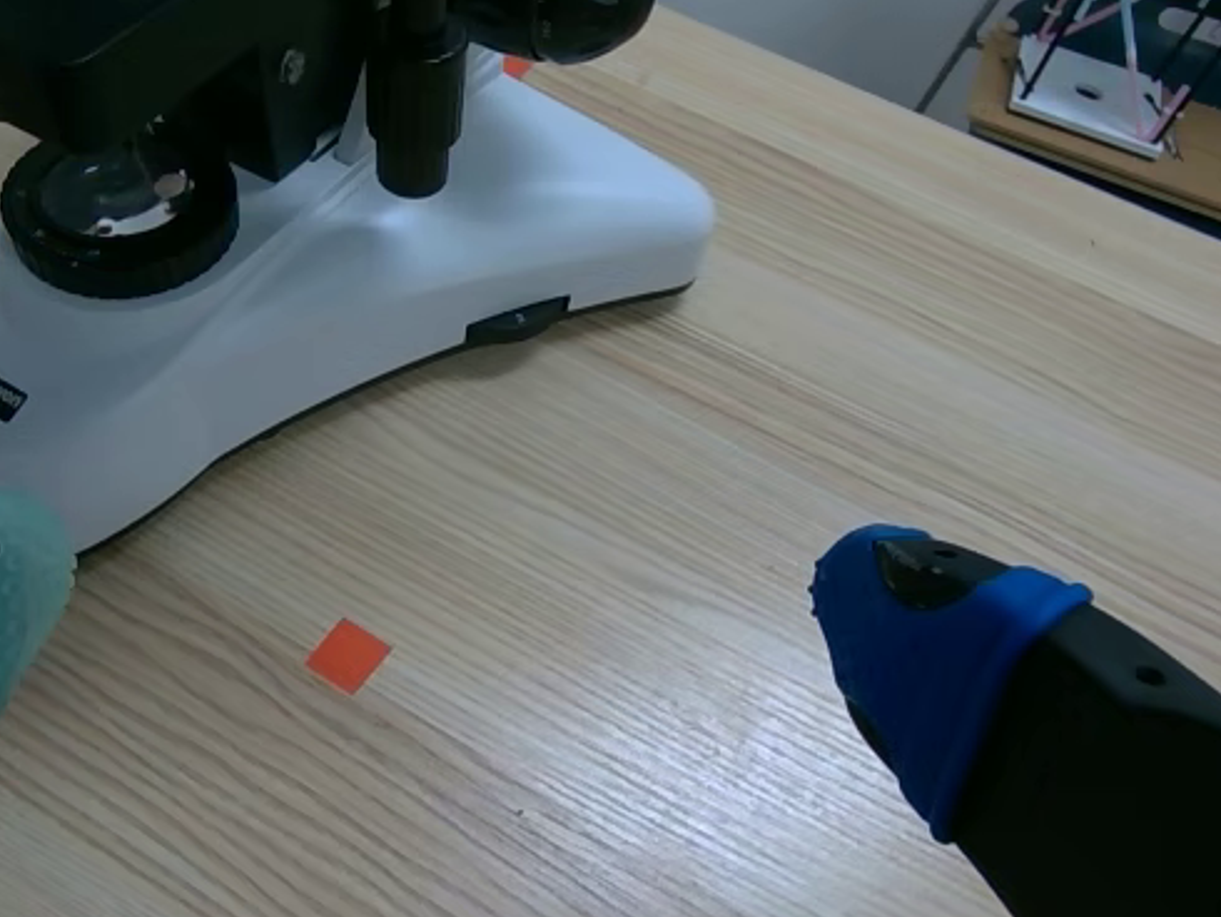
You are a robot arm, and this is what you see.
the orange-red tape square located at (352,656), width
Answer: 1.9 cm
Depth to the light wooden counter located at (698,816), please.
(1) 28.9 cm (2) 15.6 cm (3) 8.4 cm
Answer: 1
